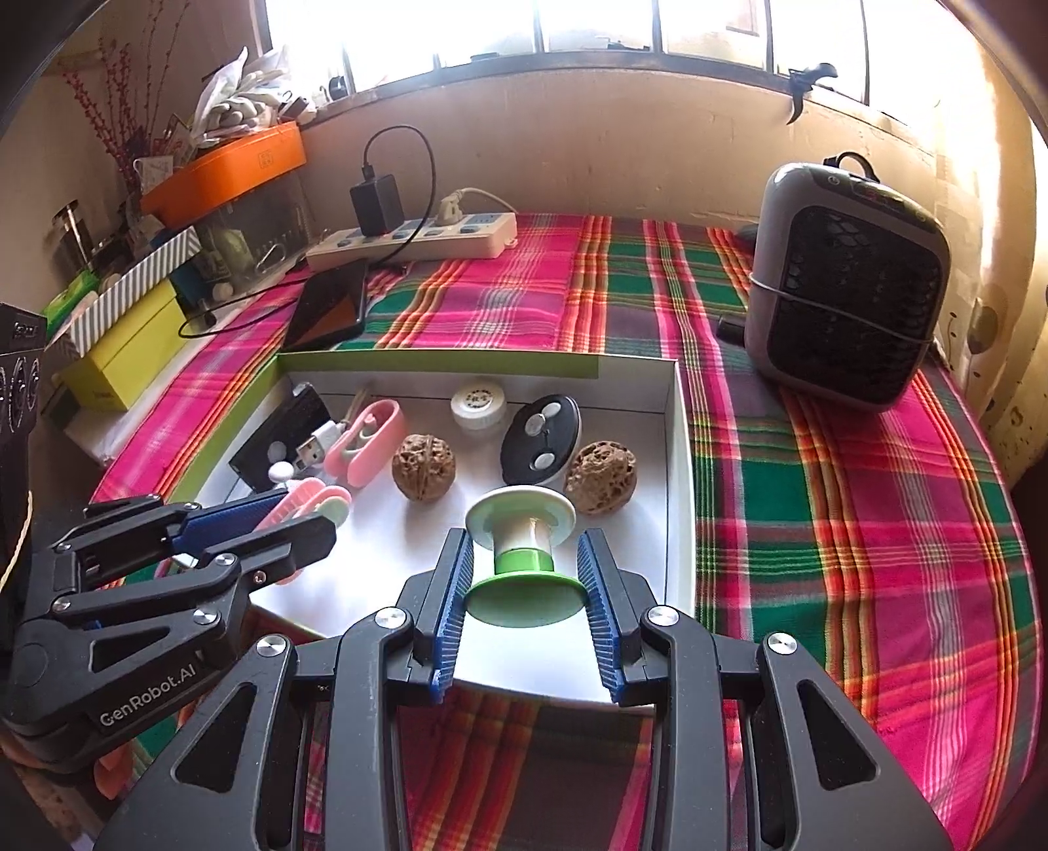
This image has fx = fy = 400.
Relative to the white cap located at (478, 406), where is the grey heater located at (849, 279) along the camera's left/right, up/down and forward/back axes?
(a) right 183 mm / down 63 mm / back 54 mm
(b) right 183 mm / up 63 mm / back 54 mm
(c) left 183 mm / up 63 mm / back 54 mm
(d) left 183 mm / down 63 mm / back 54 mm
(b) right 183 mm / up 63 mm / back 54 mm
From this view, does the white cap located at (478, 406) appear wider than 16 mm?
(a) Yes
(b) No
(a) Yes
